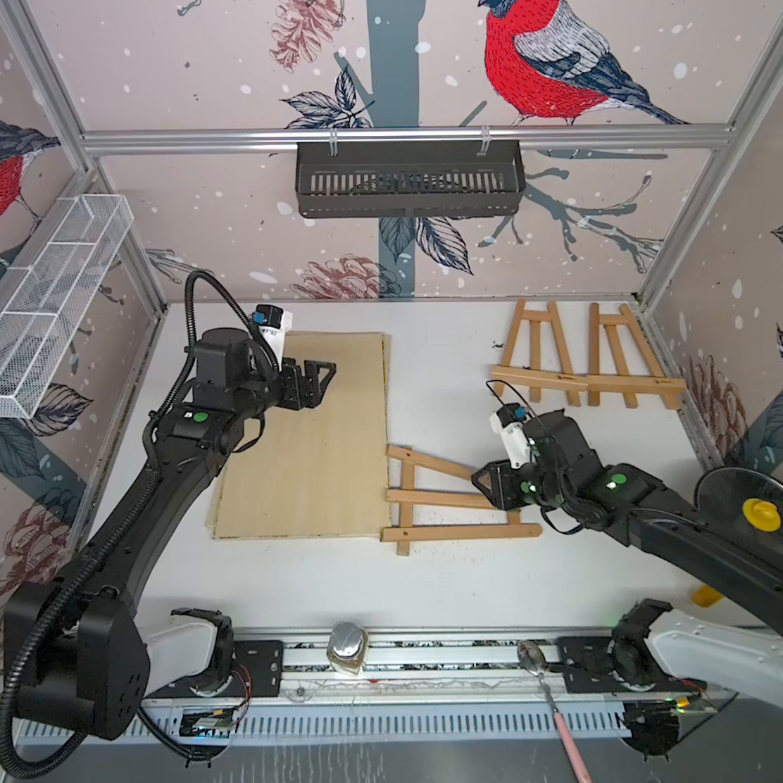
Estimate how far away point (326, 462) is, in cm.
93.7
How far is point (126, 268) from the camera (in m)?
1.148
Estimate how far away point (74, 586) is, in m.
0.417
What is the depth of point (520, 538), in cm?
87.1
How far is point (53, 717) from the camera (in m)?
0.406
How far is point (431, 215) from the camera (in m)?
1.112
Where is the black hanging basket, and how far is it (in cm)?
(484, 179), 95.3 cm
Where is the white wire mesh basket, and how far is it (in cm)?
(12, 367), 71.7 cm
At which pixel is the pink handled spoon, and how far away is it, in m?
(530, 654), 0.775 m
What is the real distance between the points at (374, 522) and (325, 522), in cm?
8.3
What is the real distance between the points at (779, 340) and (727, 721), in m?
0.565
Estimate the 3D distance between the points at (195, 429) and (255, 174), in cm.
63.7
